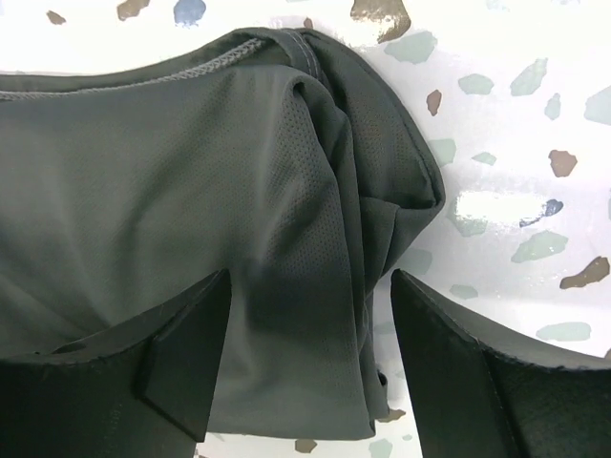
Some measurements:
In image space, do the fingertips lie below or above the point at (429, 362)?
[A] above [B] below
A
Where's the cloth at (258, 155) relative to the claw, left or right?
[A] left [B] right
A
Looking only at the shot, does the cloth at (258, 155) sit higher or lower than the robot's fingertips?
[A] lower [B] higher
B
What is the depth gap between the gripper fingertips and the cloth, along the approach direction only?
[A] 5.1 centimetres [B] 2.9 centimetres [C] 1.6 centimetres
B
